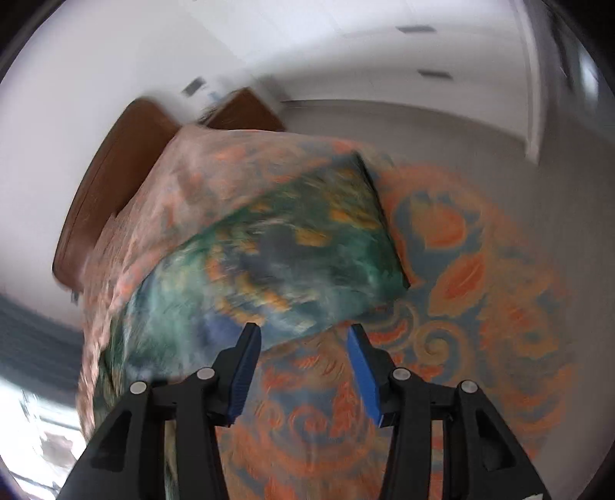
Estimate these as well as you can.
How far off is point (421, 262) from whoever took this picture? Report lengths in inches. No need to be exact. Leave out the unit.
6

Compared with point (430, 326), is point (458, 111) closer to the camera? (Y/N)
N

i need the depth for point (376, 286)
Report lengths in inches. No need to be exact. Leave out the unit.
6

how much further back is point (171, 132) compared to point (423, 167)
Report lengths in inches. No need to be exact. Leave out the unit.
49

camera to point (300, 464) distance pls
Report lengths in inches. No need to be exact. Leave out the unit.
5

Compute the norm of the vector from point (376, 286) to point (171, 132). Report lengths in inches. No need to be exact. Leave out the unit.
79

